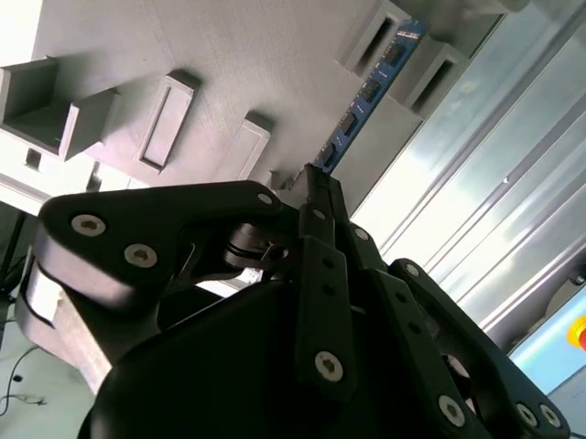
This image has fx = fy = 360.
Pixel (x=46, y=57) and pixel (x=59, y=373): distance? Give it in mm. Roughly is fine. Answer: 1669 mm
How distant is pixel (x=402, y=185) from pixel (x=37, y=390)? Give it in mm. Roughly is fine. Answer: 1859 mm
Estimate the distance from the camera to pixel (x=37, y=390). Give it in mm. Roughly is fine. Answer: 1504 mm
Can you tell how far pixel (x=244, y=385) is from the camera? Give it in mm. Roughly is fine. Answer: 63 mm
